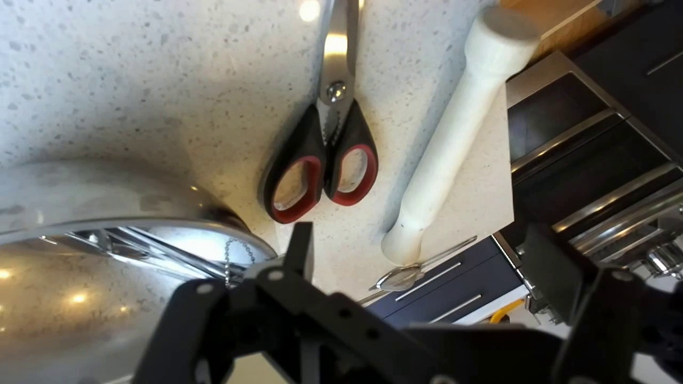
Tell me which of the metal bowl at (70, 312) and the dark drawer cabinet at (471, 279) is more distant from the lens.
Looks like the dark drawer cabinet.
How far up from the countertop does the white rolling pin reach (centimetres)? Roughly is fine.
I'd say 4 centimeters.
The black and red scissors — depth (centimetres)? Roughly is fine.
Somewhere near 26 centimeters.
